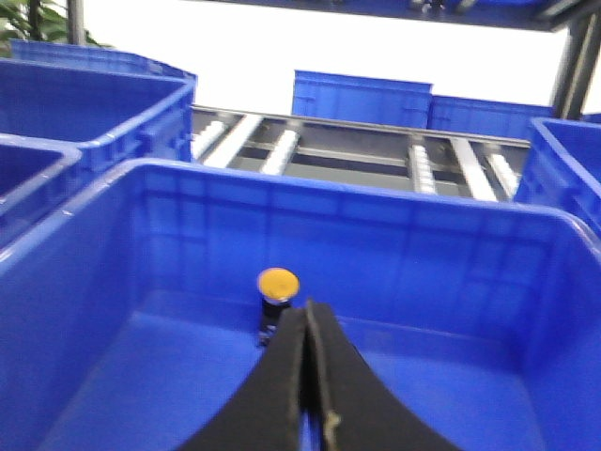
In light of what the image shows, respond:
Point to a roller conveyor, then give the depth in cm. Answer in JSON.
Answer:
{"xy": [376, 151], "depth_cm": 103.5}

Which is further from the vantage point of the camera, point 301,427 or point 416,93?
point 416,93

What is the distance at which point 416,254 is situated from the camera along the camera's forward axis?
0.440m

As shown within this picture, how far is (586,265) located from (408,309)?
0.551 feet

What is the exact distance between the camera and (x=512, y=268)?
0.432 metres

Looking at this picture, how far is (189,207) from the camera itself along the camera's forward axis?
18.05 inches

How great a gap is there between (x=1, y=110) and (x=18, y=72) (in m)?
0.076

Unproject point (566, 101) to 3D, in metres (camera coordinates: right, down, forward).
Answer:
(0.739, -0.323, 1.306)

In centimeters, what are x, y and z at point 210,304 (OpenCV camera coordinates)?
(-10.1, 9.7, 50.1)

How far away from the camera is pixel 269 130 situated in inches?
38.66

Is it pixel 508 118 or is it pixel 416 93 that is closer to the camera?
pixel 416 93

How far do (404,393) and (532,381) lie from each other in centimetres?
11.6

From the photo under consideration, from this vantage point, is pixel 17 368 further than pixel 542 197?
No

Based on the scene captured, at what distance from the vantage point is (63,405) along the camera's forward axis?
372mm

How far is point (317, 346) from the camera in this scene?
92 millimetres

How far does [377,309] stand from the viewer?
0.480m

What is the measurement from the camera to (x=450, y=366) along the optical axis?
44.3 cm

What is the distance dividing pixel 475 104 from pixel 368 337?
104.4cm
